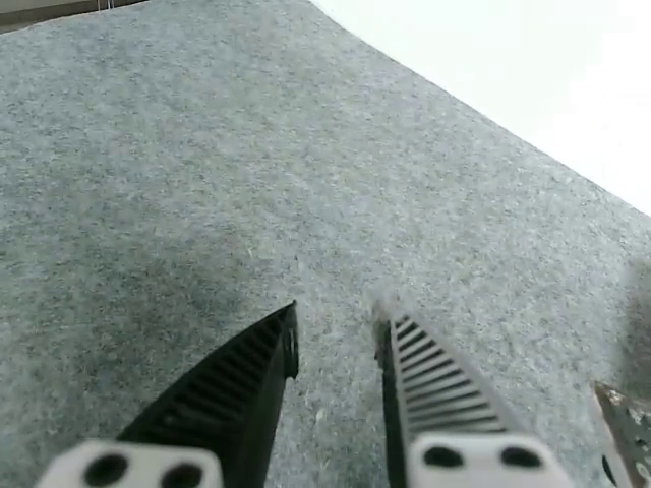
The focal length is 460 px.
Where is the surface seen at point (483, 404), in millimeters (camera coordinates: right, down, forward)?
(30, 31, 89)

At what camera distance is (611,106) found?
1.365 ft

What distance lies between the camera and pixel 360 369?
0.266 m

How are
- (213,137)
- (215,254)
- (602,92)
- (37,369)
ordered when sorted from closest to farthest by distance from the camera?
(37,369), (215,254), (213,137), (602,92)

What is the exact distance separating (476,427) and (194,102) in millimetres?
365

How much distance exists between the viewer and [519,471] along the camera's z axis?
72 mm

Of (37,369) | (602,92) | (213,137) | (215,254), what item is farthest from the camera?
(602,92)

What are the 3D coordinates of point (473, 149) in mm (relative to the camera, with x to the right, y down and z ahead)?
(140, -88, 435)

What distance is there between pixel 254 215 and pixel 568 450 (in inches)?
9.48

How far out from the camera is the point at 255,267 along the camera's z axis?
29.4 centimetres

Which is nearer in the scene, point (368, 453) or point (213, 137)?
point (368, 453)

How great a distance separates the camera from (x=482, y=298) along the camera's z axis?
321 mm

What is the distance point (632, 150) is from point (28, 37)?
0.544 meters

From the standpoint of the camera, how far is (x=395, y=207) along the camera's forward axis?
1.179ft

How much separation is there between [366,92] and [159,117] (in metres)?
0.202

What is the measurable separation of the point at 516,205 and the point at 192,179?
0.268m

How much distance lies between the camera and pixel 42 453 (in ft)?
0.676

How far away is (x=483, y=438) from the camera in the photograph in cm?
7.9

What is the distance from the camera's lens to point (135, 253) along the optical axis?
0.281m

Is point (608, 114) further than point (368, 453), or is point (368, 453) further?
point (608, 114)

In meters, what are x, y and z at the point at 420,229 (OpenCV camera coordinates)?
(0.073, -0.011, 0.351)

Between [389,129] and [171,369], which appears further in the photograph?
[389,129]

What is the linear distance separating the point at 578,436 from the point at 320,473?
6.15 inches
